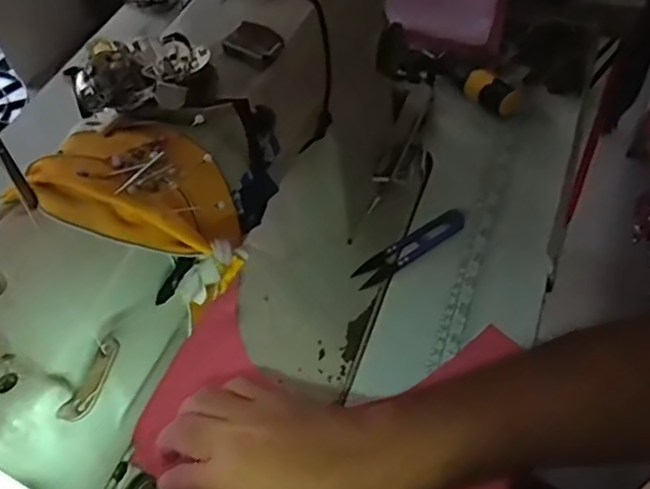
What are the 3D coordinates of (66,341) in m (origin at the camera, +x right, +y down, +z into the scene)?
(-0.095, 0.035, 0.229)

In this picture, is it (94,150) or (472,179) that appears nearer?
(94,150)

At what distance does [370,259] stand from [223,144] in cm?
23.3

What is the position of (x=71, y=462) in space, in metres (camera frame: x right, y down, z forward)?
(-0.093, 0.080, 0.230)

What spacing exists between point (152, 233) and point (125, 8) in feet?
1.987

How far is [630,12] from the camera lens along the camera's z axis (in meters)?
0.644

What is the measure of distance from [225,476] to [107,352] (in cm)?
14.2

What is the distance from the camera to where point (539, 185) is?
1.773ft

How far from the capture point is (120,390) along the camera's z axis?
24.9 cm

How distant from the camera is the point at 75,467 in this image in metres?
0.232

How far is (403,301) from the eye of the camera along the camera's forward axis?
0.469 metres

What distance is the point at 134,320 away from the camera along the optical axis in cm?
25.2

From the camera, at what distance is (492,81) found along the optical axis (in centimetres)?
57.7

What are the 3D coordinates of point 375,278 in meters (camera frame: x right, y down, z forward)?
(0.039, 0.026, 0.492)

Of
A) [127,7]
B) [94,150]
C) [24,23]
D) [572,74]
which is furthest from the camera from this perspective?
[24,23]

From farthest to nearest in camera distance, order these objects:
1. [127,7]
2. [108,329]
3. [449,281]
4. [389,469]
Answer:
[127,7] > [449,281] > [389,469] > [108,329]

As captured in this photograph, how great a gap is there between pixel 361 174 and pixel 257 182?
159 millimetres

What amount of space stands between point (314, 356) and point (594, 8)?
18.64 inches

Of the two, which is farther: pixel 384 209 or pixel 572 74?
pixel 572 74

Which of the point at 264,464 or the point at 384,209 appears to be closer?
the point at 264,464

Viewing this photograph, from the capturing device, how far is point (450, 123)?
1.899ft

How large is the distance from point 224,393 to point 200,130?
0.572ft

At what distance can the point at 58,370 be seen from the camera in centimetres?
22.2
